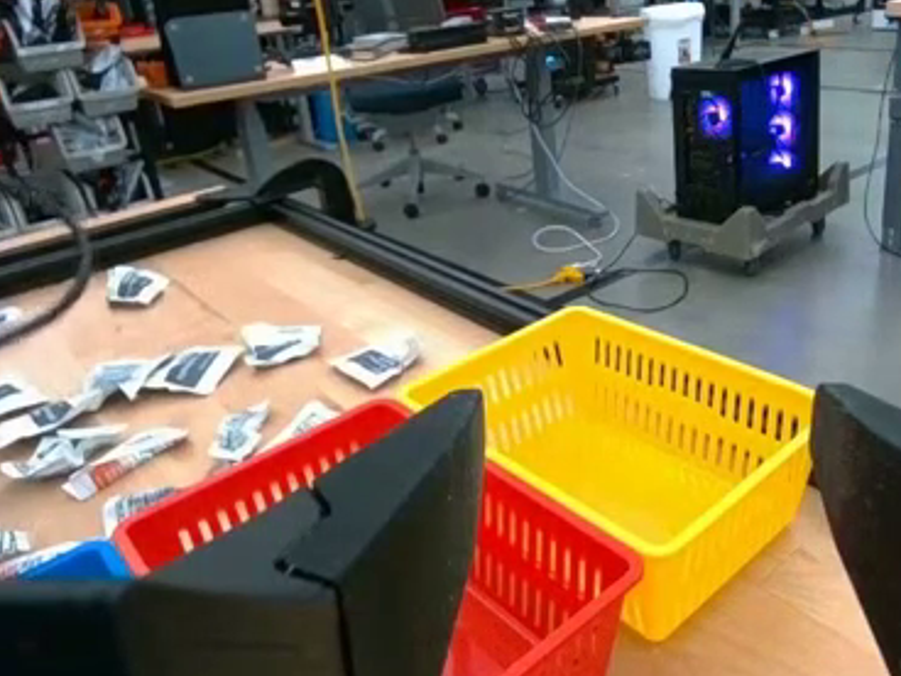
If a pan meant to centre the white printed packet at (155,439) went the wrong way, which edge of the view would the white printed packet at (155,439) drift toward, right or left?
left
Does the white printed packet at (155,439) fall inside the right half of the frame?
no
